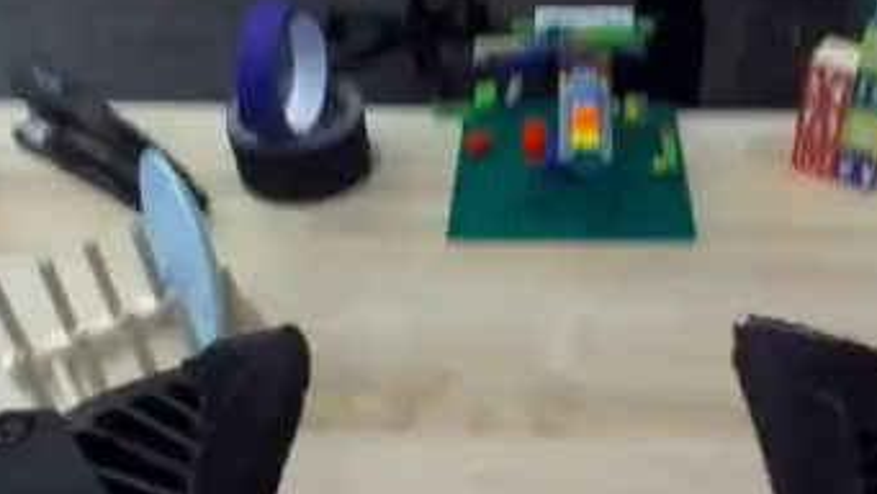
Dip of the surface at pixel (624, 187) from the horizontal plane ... 2 degrees
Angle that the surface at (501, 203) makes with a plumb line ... 87 degrees
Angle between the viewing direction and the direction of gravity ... 50 degrees
